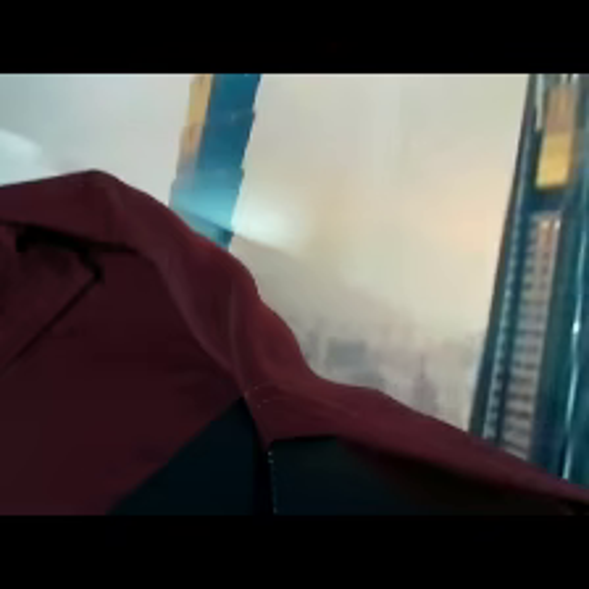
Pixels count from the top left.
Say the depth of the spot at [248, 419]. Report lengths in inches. 6.6 in
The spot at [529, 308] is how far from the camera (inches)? 12.1 in
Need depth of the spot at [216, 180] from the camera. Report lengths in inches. 19.7 in
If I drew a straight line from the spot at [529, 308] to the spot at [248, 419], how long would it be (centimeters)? 20.3 cm
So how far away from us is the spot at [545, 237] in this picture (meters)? 0.311 m
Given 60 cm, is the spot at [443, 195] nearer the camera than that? yes
